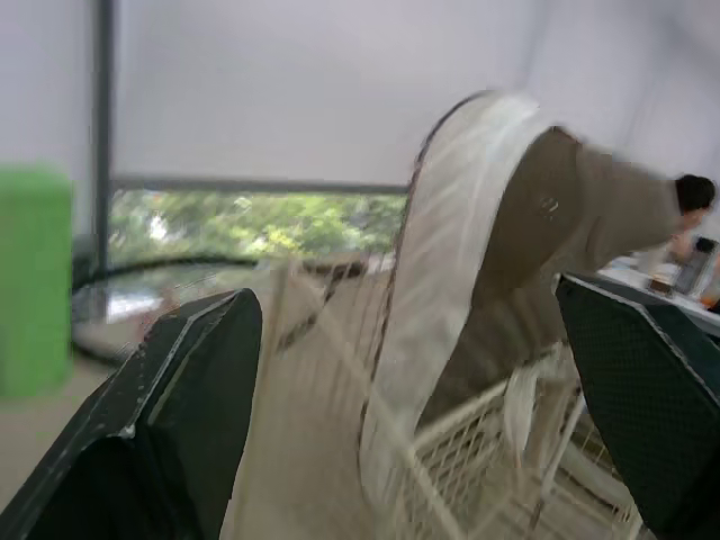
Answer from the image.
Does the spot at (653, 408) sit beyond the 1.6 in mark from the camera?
yes
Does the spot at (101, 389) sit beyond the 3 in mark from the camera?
no
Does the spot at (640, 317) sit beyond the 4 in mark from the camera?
no
